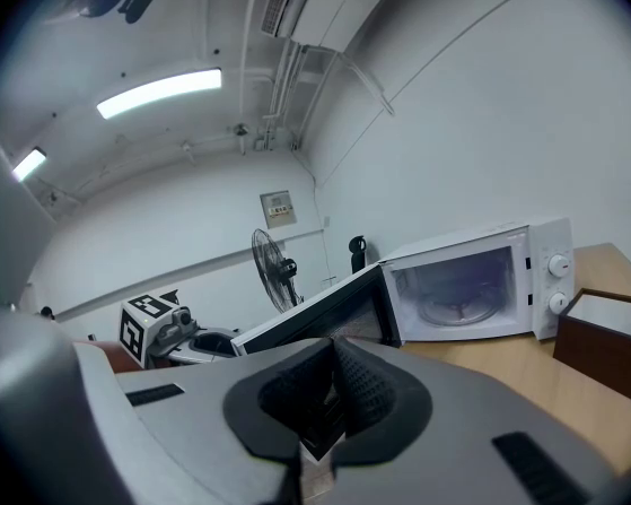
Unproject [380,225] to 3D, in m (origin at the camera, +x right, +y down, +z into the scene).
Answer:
(0.699, -0.293, 1.741)

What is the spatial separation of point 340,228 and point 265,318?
1822mm

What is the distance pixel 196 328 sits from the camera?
9.69 inches

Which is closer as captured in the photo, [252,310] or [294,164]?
[252,310]

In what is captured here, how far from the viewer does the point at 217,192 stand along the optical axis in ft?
8.081

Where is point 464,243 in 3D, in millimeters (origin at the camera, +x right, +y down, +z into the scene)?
(314, -20, 287)

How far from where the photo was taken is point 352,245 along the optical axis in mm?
1768

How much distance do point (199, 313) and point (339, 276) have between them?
2298 mm

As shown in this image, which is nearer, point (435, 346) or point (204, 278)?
point (435, 346)

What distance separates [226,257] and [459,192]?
288.6 cm

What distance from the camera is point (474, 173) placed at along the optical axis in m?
0.772

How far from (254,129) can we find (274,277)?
2.376 m

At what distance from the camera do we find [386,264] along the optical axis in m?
0.418

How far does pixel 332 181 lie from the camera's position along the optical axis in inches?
94.47

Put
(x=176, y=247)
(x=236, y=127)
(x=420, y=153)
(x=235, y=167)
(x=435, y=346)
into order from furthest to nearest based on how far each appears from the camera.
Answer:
(x=235, y=167) → (x=176, y=247) → (x=236, y=127) → (x=420, y=153) → (x=435, y=346)

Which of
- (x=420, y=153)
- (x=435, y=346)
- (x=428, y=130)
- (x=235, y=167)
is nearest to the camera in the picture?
(x=435, y=346)

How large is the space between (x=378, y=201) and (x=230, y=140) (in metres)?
2.477

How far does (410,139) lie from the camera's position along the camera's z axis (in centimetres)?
112.4

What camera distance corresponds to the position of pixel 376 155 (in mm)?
1515

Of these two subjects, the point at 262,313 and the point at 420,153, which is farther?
the point at 262,313

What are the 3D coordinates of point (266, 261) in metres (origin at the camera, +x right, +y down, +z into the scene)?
(-0.407, 0.075, 1.418)

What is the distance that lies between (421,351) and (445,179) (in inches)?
47.16

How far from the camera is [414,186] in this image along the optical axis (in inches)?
48.90
